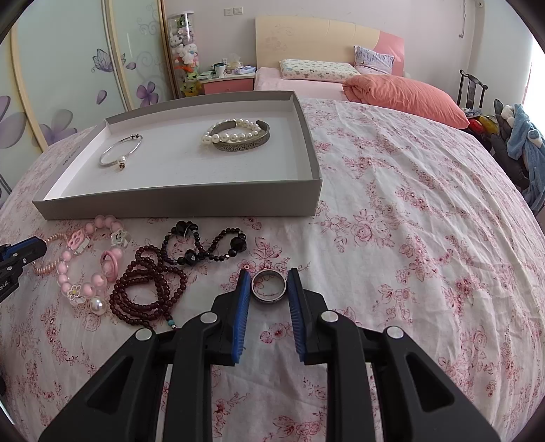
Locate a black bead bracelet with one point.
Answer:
(200,249)

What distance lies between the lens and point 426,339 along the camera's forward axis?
95 mm

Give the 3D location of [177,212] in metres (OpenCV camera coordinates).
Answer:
(-0.071, -0.006, 0.153)

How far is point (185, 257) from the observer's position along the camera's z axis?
129 millimetres

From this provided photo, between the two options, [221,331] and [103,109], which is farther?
[103,109]

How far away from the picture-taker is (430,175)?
0.194m

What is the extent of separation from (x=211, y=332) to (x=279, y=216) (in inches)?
4.13

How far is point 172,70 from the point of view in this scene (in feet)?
5.336

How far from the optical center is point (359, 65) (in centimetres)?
151.0

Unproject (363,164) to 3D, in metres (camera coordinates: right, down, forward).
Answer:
(0.094, -0.059, 0.206)

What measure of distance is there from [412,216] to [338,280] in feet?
0.314

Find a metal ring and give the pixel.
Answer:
[268, 291]

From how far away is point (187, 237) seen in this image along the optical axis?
0.491 feet

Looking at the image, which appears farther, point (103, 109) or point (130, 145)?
point (103, 109)

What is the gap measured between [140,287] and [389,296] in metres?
0.165

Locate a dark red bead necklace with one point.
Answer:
[147,293]

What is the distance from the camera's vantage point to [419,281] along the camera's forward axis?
0.122 m

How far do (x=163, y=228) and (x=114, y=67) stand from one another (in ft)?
5.239

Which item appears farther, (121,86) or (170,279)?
(121,86)

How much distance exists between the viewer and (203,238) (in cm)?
14.9
